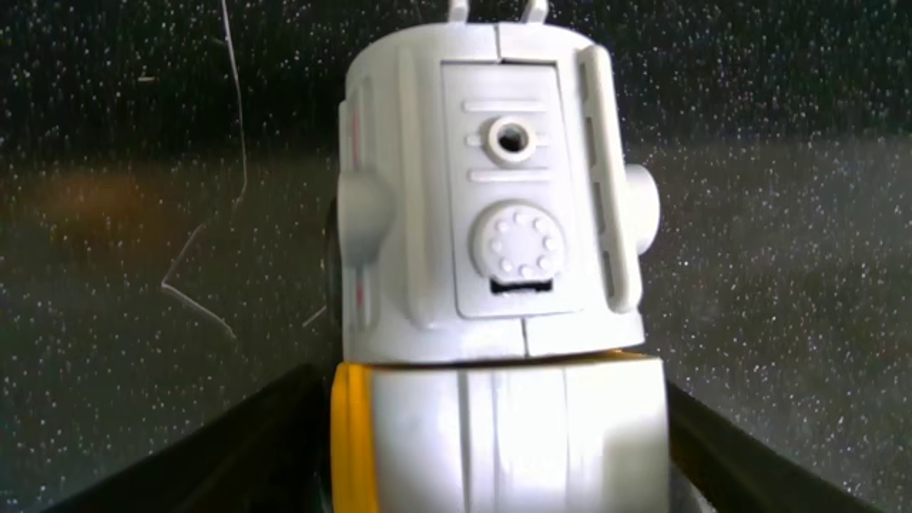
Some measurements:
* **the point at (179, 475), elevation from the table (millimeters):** 62
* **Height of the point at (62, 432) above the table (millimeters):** 0
